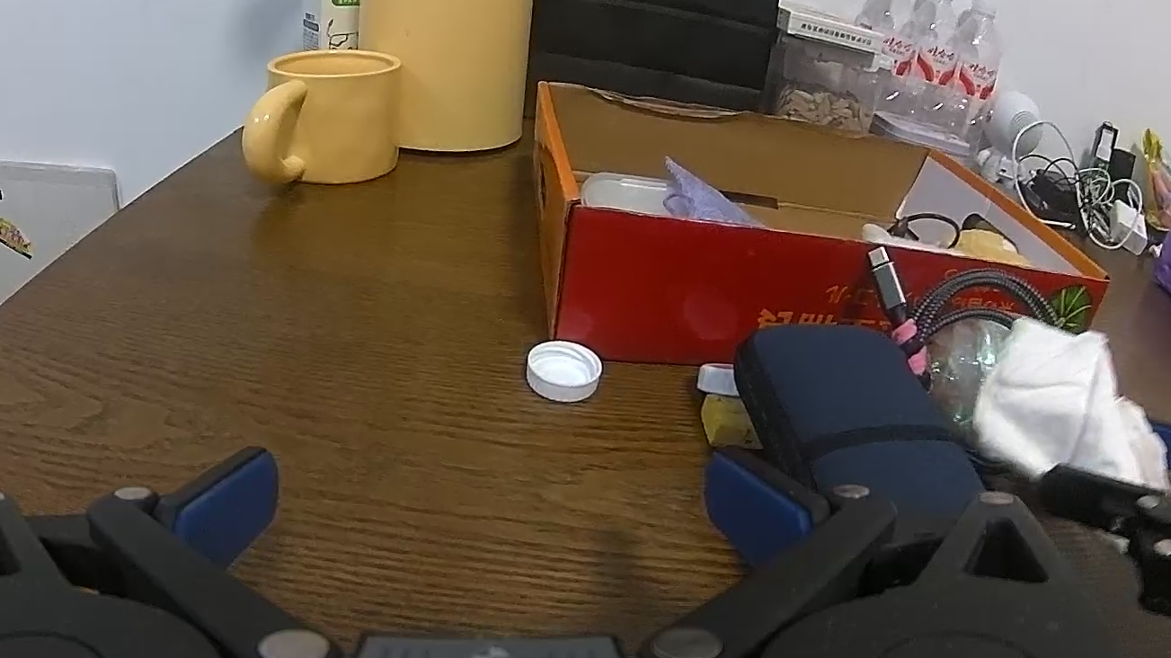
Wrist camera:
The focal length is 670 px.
Q1. With y growing downward, would a filter keeping objects whose y is greater than the y of the yellow mug keep the white bottle cap located at (x=564, y=369)?
A1. yes

Q2. Which one would leave less free room on a small plate if set down on it, the yellow mug or the white bottle cap located at (x=564, y=369)?
A2. the yellow mug

Q3. Which of the yellow mug or the white bottle cap located at (x=564, y=369) sits with a smaller gap to the image's upper border?
A3. the yellow mug

Q4. From the camera's view, which side of the white bottle cap located at (x=564, y=369) faces away from the yellow mug, left or right, so a sideways reach there won't hit the yellow mug?
A4. right

Q5. Suppose two grippers wait at opposite side edges of the image. Which one, left or right, has the shorter reach to the yellow mug?
A5. left

Q6. Suppose a depth-based mist overlay is applied to the picture. Which of the white bottle cap located at (x=564, y=369) or the yellow mug would be hidden more by the mist?
A6. the yellow mug

